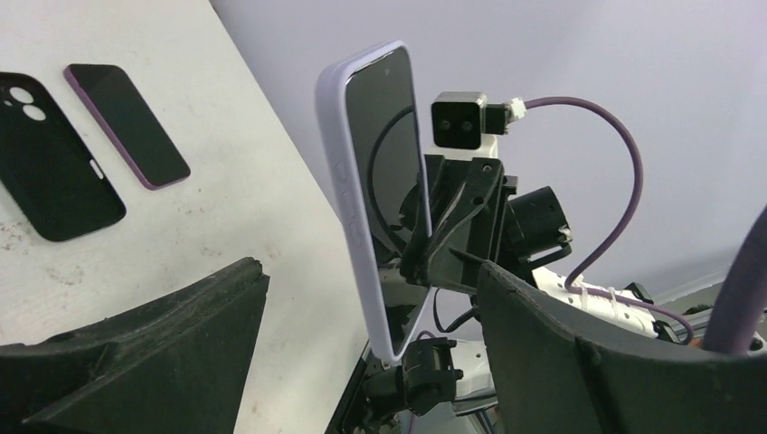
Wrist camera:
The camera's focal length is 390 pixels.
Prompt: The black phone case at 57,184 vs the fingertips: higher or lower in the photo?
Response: In the photo, the black phone case at 57,184 appears higher than the fingertips.

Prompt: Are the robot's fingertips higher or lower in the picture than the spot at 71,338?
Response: The robot's fingertips are higher in the picture.

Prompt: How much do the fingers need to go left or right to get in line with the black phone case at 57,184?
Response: About 10.9 in to the left.

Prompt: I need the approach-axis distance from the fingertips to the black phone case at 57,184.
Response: 5.9 in forward.

